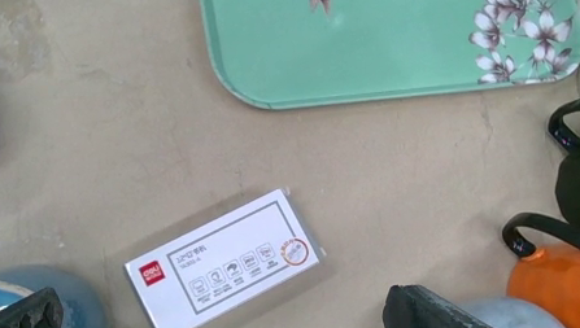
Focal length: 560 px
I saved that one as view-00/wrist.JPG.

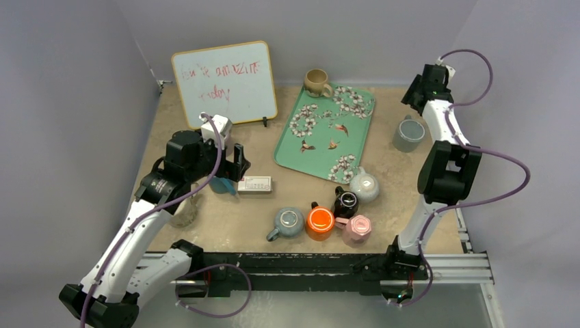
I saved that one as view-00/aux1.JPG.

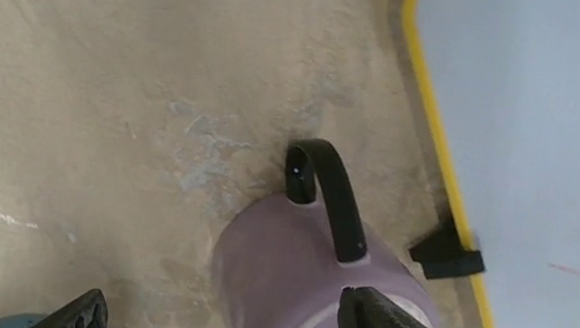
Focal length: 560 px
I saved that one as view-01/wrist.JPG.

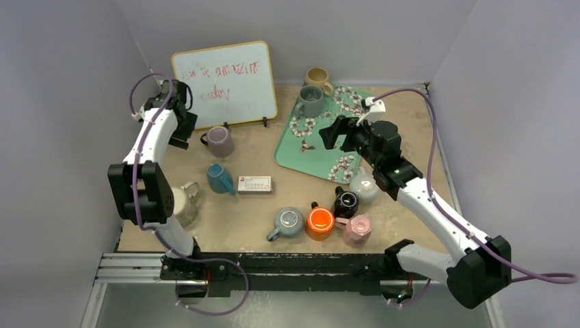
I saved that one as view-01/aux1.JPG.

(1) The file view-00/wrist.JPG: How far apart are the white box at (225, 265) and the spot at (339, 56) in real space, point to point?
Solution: 18.9 cm
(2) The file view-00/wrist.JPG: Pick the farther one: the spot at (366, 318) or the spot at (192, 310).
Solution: the spot at (366, 318)
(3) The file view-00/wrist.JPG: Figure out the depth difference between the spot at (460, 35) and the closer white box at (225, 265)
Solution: 12.0 cm
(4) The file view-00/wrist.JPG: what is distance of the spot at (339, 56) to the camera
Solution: 43.6 cm
